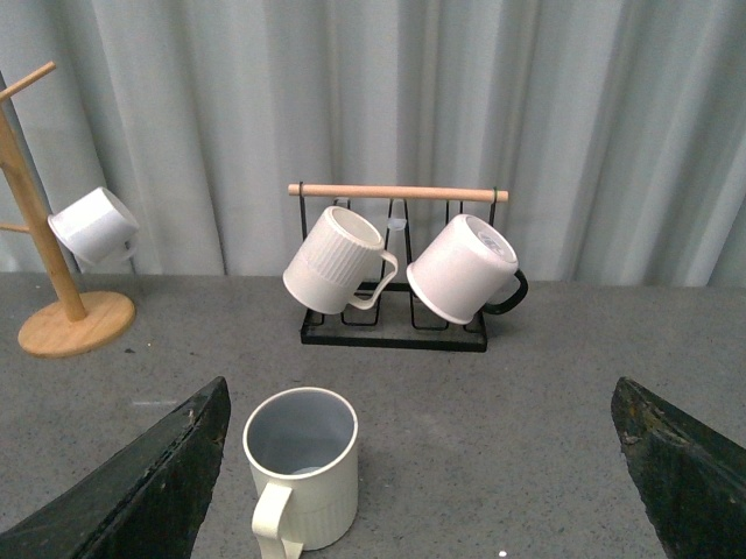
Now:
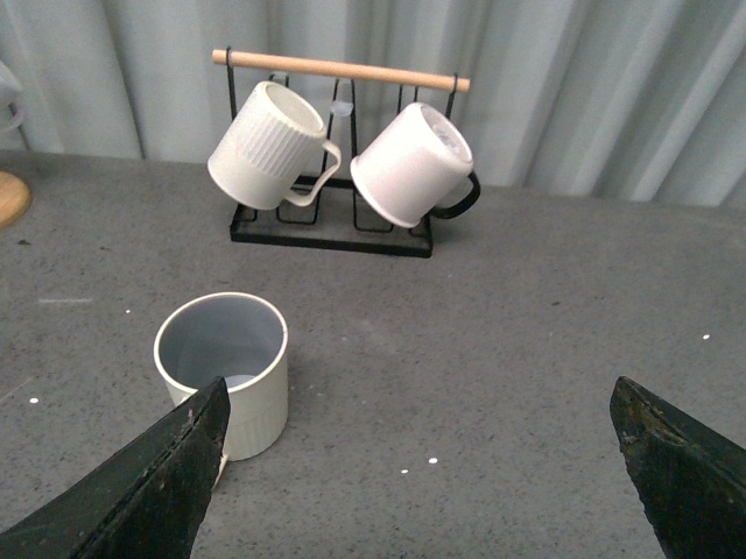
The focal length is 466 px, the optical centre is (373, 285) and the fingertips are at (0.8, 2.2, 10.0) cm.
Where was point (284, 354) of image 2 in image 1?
[355, 444]
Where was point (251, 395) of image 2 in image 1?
[323, 482]
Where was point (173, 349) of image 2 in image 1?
[258, 439]
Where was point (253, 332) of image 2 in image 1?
[327, 424]
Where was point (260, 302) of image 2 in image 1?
[333, 395]
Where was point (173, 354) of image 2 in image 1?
[258, 444]
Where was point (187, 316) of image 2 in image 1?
[269, 409]
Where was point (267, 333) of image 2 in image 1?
[339, 424]
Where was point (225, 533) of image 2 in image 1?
out of view
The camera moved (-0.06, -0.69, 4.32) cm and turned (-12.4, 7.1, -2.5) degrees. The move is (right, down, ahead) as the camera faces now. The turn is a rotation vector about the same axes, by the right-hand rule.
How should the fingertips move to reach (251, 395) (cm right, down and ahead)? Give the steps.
Match in image 1: (323, 482)
Lens distortion: small
Without the rotation = (323, 482) rotated by (12.4, -7.1, 2.5) degrees = (262, 371)
Shift in y = 371 - 395 = -24 px
Pixels from centre = 371 - 285 = 86 px
Depth = (focal length * move down - pixels from centre * move ahead) / shift = (466 * (-0.69) - 86 * 4.32) / (-24) = (-321.54 - 371.52) / (-24) = -693.06 / (-24) = 28.9 cm
Right of the camera = (x - centre x) * depth / focal length = (251 - 373) * 28.9 / 466 = -7.6 cm
Down from the camera = (y - centre y) * depth / focal length = (395 - 285) * 28.9 / 466 = 6.8 cm
Offset = (right, down, depth) - fingertips = (-7.6, 6.8, 28.9) - (0.8, 2.2, 10.0) = (-8.4, 4.6, 18.9) cm
Between the fingers? no
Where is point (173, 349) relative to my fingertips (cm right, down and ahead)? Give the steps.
Match in image 1: (258, 439)
Lens distortion: small
Without the rotation = (258, 439) rotated by (12.4, -7.1, 2.5) degrees = (197, 330)
Shift in x = 197 - 173 = 24 px
Pixels from centre = 197 - 373 = -176 px
Depth = (focal length * move right - pixels from centre * move ahead) / shift = (466 * (-0.06) - (-176) * 4.32) / 24 = (-27.96 - (-760.32)) / 24 = 732.36 / 24 = 30.5 cm
Right of the camera ~ -13.2 cm
Down from the camera ~ 4.3 cm
Offset = (right, down, depth) - fingertips = (-13.2, 4.3, 30.5) - (0.8, 2.2, 10.0) = (-14.0, 2.1, 20.5) cm
Between the fingers? no
